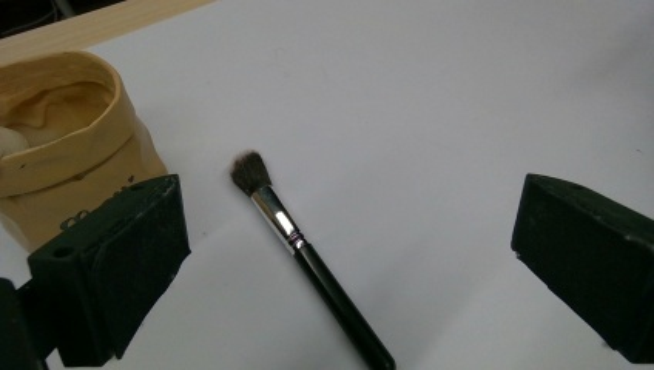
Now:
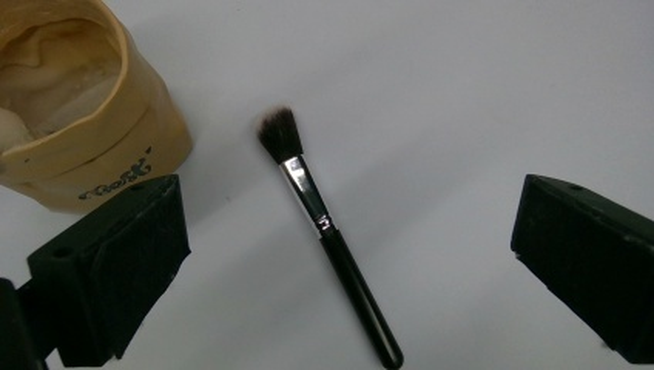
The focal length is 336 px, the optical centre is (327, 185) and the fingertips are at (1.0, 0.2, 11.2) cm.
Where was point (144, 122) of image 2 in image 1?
[128, 147]
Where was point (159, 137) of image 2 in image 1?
[141, 170]
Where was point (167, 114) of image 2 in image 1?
[149, 152]
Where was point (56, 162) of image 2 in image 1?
[47, 172]
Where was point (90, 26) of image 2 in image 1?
[91, 90]
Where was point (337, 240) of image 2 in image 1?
[310, 254]
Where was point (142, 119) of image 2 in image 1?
[128, 143]
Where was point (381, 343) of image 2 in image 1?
[368, 348]
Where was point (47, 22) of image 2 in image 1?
[56, 86]
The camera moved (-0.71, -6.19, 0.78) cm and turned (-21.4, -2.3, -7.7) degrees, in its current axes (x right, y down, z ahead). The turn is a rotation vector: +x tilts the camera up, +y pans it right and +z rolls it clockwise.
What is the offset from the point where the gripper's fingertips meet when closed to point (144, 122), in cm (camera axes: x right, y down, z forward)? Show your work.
Match in image 1: (128, 147)
Lens distortion: small
Without the rotation = (128, 147) rotated by (21.4, 2.3, 7.7) degrees = (137, -20)
Parallax in y = -20 - 122 = -142 px
Pixels from centre = -20 - 185 = -205 px
Depth = (focal length · move down - pixels from centre · move ahead) / parallax = (336 · (-6.19) - (-205) · 0.78) / (-142) = (-2079.84 - (-159.9)) / (-142) = -1919.94 / (-142) = 13.5 cm
Right of the camera = (x - centre x) · depth / focal length = (144 - 327) · 13.5 / 336 = -7.4 cm
Down from the camera = (y - centre y) · depth / focal length = (122 - 185) · 13.5 / 336 = -2.5 cm
Offset = (right, down, depth) - fingertips = (-7.4, -2.5, 13.5) - (1.0, 0.2, 11.2) = (-8.4, -2.7, 2.3) cm
Between the fingers? no
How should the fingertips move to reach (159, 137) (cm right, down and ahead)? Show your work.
Match in image 1: (141, 170)
Lens distortion: small
Without the rotation = (141, 170) rotated by (21.4, 2.3, 7.7) degrees = (152, 11)
Parallax in y = 11 - 137 = -126 px
Pixels from centre = 11 - 185 = -174 px
Depth = (focal length · move down - pixels from centre · move ahead) / parallax = (336 · (-6.19) - (-174) · 0.78) / (-126) = (-2079.84 - (-135.72)) / (-126) = -1944.12 / (-126) = 15.4 cm
Right of the camera = (x - centre x) · depth / focal length = (159 - 327) · 15.4 / 336 = -7.7 cm
Down from the camera = (y - centre y) · depth / focal length = (137 - 185) · 15.4 / 336 = -2.2 cm
Offset = (right, down, depth) - fingertips = (-7.7, -2.2, 15.4) - (1.0, 0.2, 11.2) = (-8.7, -2.4, 4.2) cm
Between the fingers? no
